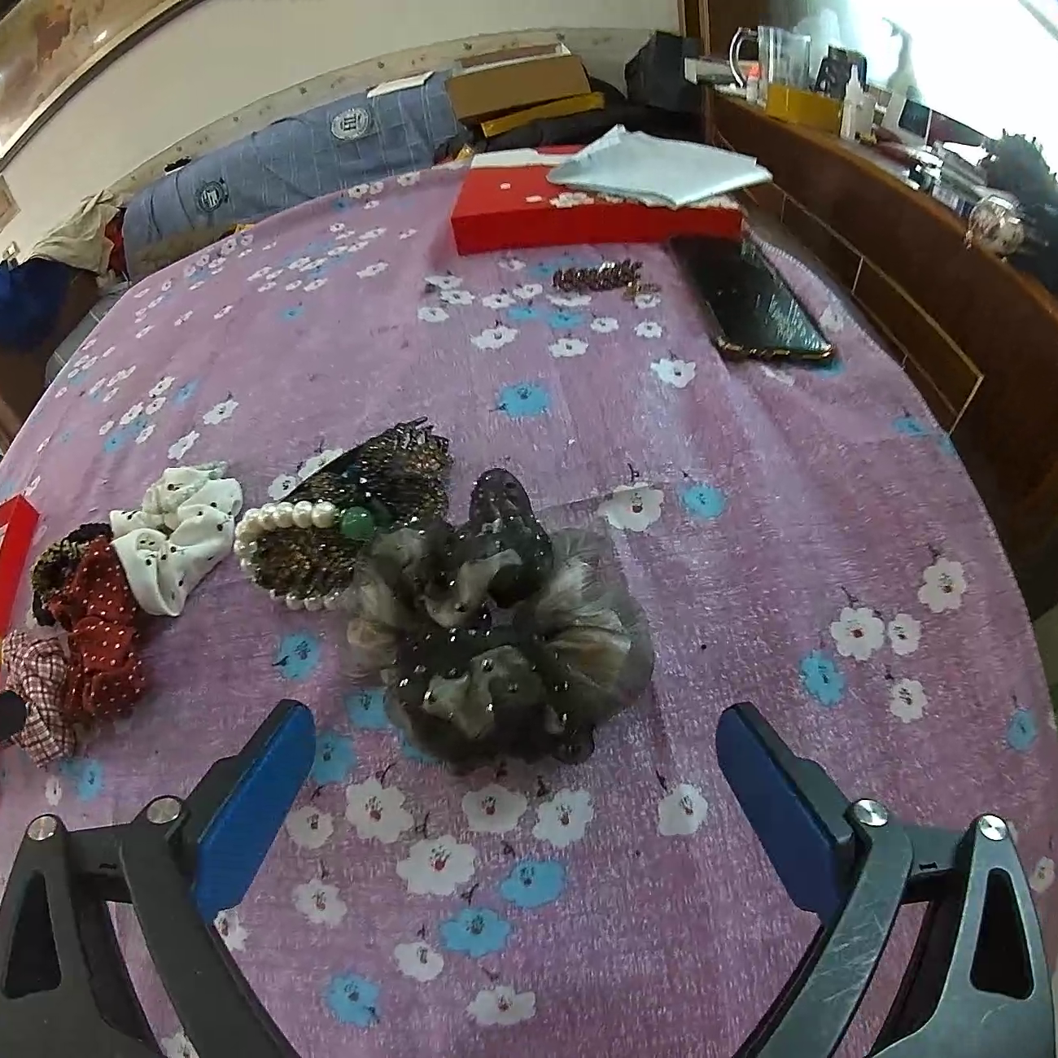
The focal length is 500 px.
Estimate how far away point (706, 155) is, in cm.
35.6
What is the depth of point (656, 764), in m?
0.156
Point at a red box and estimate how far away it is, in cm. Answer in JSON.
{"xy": [589, 220], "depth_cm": 32.1}
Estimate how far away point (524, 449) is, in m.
0.233
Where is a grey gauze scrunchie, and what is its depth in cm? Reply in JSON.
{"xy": [500, 644], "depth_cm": 14.1}
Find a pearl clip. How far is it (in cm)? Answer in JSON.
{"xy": [295, 555], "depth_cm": 18.6}
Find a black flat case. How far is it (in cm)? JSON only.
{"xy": [752, 303], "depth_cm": 26.9}
